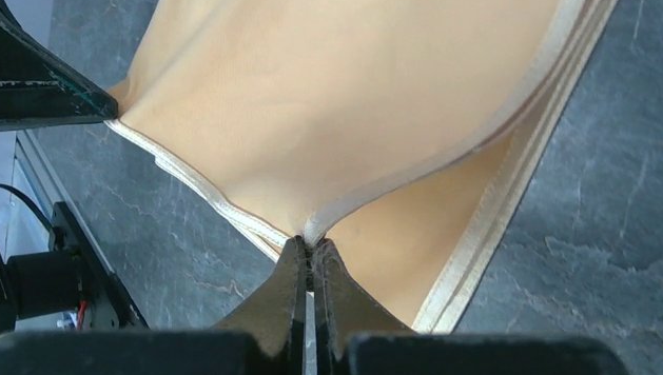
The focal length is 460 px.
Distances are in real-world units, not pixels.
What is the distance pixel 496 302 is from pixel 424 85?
9.1cm

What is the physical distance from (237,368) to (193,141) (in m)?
0.246

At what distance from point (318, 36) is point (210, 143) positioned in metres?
0.087

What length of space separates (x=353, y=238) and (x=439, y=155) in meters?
0.056

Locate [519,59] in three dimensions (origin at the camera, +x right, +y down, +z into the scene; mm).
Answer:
(67, -46, 166)

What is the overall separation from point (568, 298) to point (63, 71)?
28.4 centimetres

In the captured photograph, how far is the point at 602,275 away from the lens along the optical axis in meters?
0.151

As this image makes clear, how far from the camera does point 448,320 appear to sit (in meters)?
0.188

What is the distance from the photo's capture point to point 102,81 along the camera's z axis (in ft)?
1.392

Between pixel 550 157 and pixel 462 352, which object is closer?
pixel 462 352

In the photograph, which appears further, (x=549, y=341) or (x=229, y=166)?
(x=229, y=166)

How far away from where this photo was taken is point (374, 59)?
20.8cm

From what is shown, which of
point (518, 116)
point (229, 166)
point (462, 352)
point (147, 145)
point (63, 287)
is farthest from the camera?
point (63, 287)

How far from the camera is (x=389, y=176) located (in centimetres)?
19.6

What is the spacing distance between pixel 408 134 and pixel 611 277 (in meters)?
0.091

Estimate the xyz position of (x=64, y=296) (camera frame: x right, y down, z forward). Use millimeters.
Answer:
(-258, 106, 428)

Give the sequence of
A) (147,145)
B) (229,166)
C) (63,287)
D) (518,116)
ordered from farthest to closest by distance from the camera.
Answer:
(63,287), (147,145), (229,166), (518,116)

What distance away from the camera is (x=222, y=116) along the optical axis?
0.860ft

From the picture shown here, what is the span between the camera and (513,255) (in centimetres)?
17.0

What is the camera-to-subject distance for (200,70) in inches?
10.84

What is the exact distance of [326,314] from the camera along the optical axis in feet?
0.279

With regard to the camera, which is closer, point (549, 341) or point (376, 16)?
point (549, 341)

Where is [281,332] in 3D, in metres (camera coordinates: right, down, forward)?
(-0.008, 0.024, 0.075)
